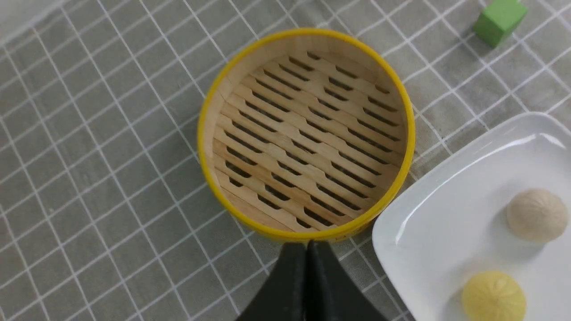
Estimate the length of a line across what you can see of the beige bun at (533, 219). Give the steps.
True size ~ 5.1 cm
Edges: (522, 239), (550, 192)
Size in pixels = sqrt((550 - 522)**2 + (239 - 192)**2) = 55 px
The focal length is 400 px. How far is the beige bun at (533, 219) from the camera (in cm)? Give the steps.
Distance from the camera = focal length * true size / size in pixels = 400 * 5.1 / 55 = 37.1 cm
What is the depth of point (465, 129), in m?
0.44
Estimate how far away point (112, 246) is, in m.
0.46
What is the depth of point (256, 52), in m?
0.43
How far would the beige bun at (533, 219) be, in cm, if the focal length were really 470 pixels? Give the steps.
Distance from the camera = focal length * true size / size in pixels = 470 * 5.1 / 55 = 43.6 cm
